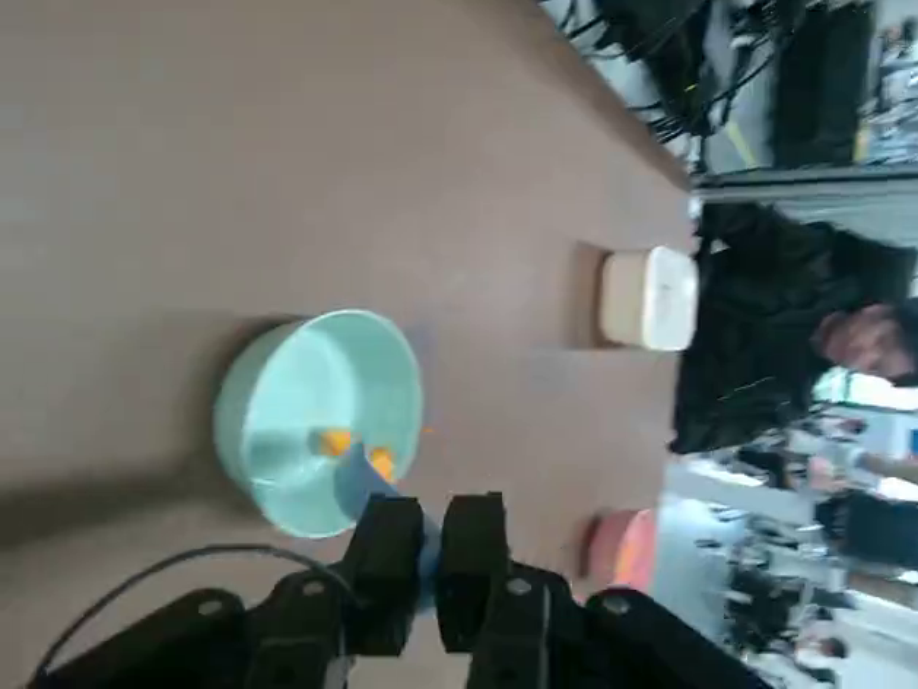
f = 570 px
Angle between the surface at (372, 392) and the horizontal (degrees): 67
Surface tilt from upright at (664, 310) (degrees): 88
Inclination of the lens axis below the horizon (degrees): 36
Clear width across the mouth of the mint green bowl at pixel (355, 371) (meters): 0.112
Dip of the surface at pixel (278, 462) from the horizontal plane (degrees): 2
